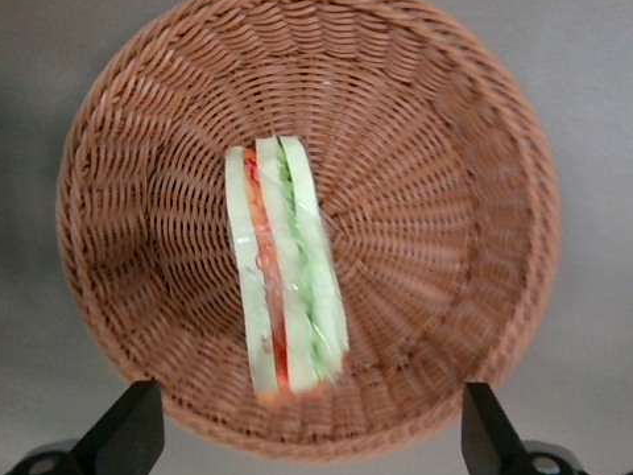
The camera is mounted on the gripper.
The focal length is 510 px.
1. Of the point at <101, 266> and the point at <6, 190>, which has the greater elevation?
the point at <101, 266>
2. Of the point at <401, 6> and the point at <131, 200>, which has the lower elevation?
the point at <131, 200>
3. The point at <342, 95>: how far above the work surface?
1.5 centimetres
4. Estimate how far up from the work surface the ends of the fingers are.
19.5 centimetres
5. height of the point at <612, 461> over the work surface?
0.0 centimetres
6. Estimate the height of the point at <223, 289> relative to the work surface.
1.6 centimetres
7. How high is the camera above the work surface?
34.3 centimetres
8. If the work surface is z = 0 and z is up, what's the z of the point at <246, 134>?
1.5 centimetres
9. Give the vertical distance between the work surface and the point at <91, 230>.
4.5 centimetres
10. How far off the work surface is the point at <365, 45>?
2.9 centimetres
